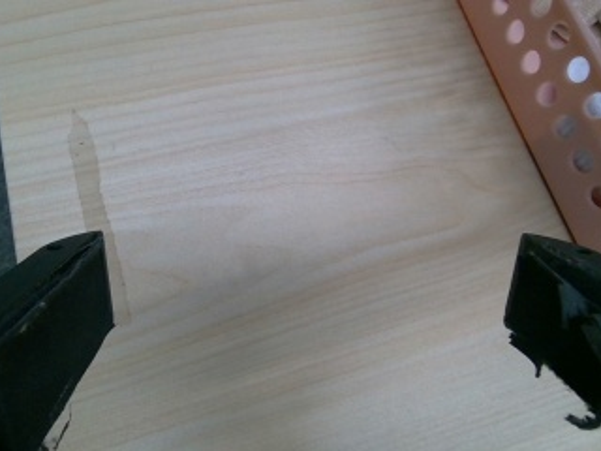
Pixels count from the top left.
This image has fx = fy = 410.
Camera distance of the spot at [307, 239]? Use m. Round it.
0.16 m
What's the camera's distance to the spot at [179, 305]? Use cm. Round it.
15 cm
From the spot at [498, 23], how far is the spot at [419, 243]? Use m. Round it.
0.10 m
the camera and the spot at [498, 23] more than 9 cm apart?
Yes
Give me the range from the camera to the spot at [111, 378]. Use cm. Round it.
14 cm
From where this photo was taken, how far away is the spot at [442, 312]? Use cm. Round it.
16 cm
